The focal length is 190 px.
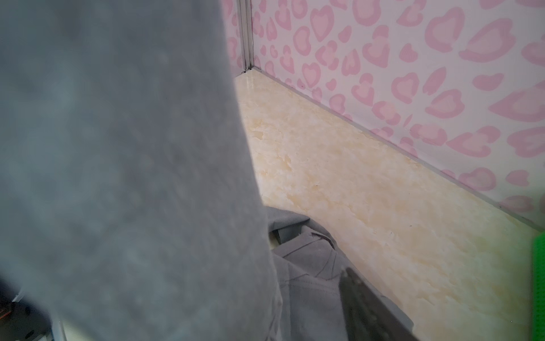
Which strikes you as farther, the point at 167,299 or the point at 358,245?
the point at 358,245

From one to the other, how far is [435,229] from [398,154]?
185 millimetres

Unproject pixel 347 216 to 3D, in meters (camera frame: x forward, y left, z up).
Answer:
(0.394, -0.158, -0.088)

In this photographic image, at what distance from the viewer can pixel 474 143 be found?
41.0cm

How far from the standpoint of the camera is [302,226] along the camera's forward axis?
34.6cm

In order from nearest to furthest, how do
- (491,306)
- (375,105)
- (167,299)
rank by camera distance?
(167,299)
(491,306)
(375,105)

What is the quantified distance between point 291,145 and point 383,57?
0.285 meters

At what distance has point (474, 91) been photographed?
0.370m

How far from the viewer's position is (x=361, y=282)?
0.079m

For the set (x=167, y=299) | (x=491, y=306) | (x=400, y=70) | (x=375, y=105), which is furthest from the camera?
(x=375, y=105)

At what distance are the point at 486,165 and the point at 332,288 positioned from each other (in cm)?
47.5

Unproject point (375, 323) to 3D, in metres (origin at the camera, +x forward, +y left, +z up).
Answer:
(0.061, -0.033, -0.045)

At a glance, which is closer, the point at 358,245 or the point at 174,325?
the point at 174,325

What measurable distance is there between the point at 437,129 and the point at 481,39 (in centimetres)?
16.9

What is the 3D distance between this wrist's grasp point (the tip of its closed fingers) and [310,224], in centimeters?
27.9

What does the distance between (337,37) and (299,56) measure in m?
0.137

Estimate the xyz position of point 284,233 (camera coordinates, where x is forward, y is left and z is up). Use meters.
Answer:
(0.343, -0.025, -0.104)

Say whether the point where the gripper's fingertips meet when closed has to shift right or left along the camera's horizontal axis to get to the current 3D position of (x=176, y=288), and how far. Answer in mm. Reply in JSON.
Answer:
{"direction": "left", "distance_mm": 30}

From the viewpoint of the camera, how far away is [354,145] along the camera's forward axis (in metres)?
0.510

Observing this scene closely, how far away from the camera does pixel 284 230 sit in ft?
1.125

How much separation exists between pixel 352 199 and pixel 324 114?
0.910ft

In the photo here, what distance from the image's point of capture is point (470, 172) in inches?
17.40

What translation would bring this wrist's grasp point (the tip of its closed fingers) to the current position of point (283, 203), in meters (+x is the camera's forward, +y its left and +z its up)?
(0.316, -0.029, -0.014)

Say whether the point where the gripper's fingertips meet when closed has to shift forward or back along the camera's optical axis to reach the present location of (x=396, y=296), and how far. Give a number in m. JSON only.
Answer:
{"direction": "forward", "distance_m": 0.222}

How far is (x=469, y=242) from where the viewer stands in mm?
366

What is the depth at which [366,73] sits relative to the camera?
492mm

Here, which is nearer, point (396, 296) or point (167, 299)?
point (167, 299)
